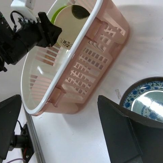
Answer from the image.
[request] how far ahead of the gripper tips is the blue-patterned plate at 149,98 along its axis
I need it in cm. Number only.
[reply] 7.8
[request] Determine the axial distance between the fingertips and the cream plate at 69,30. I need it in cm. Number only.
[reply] 36.3
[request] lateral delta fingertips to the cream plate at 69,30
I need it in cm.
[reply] right 2.4
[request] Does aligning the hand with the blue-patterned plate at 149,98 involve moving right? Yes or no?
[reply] Yes
